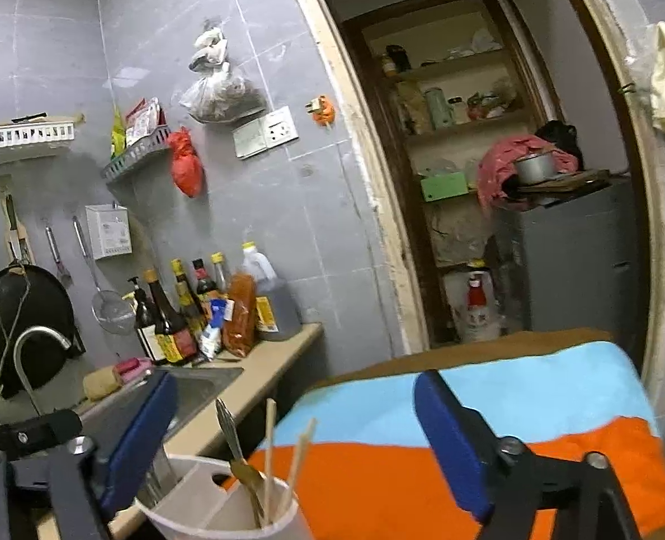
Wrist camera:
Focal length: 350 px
How far does the point at (453, 505) lie from the point of view of this shot? I need it in cm.
26.3 centimetres
Estimate how far from the lens the point at (430, 36) is. I need it in cm.
168.7 centimetres
how far between the point at (430, 36) and the point at (264, 537)
I need it in cm.
230.4 centimetres
Is the camera more than 50 centimetres away from the point at (306, 358)? Write 1 for yes and 0 for no.
1
Tell me: the point at (230, 267) or the point at (518, 47), which is nearer the camera?
the point at (230, 267)
Tell me how far into the scene the point at (310, 2) sits, measured from the camera. I need it in cm.
66.0 centimetres
Depth to the point at (264, 537), please. I need it in cm.
16.4 centimetres
